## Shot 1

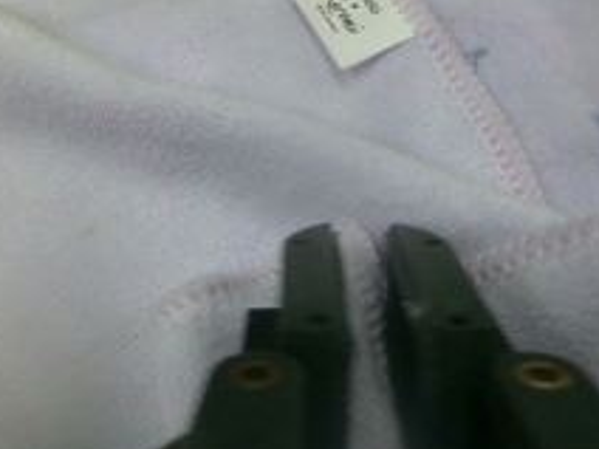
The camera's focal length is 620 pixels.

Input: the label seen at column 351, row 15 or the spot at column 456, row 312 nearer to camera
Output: The spot at column 456, row 312
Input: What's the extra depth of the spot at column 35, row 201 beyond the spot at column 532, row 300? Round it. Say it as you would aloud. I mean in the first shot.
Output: Five centimetres
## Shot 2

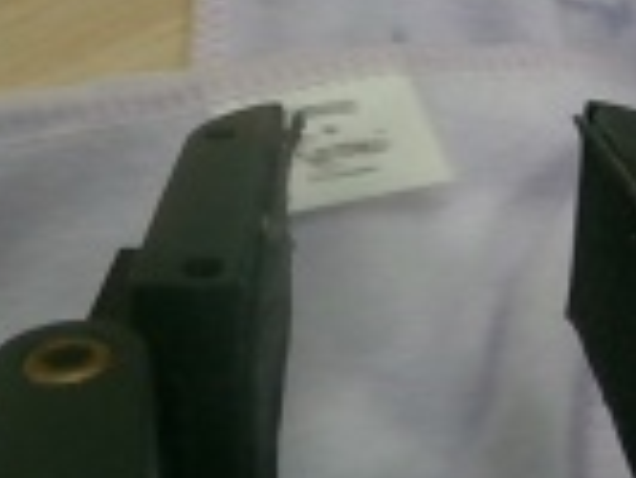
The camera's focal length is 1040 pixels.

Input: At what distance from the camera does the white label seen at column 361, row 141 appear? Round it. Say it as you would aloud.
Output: Sixteen centimetres
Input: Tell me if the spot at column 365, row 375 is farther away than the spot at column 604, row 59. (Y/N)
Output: N
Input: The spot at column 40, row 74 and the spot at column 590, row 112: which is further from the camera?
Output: The spot at column 40, row 74
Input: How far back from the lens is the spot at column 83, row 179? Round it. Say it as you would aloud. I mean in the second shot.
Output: Fourteen centimetres
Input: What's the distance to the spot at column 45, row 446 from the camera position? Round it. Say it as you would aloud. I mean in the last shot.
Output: Six centimetres
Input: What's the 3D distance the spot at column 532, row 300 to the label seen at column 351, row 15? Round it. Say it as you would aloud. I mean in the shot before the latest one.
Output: Ten centimetres
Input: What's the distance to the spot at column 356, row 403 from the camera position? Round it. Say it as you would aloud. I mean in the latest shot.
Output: Fourteen centimetres
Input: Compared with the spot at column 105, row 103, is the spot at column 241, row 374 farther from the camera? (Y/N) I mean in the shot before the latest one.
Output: N
